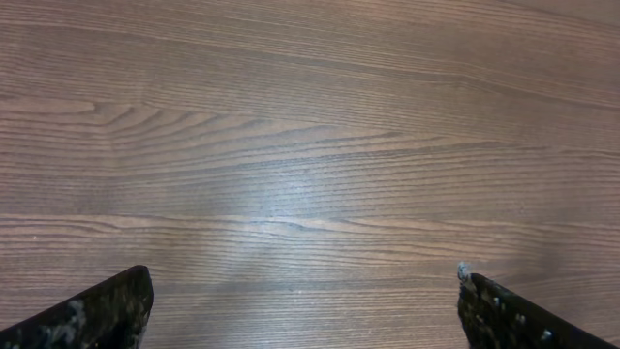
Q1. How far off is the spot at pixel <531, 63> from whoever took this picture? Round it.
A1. Roughly 0.53 m.

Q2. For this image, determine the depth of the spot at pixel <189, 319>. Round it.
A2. Roughly 0.33 m.

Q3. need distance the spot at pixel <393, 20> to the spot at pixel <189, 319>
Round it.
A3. Roughly 0.48 m.

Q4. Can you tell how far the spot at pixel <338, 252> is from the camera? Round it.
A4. Roughly 0.38 m.

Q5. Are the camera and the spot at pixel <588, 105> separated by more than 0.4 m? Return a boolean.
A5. True

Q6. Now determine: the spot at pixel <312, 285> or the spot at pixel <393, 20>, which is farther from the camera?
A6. The spot at pixel <393, 20>.

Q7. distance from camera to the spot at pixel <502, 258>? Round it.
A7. Roughly 0.44 m.

